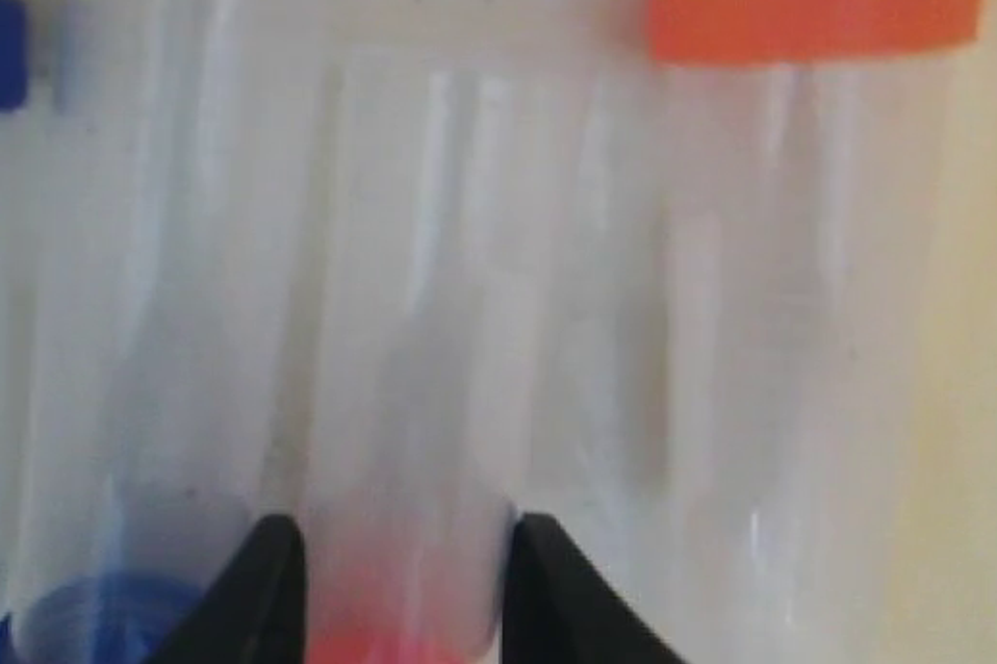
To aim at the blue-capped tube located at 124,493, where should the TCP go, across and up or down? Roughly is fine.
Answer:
4 cm left, 1 cm up.
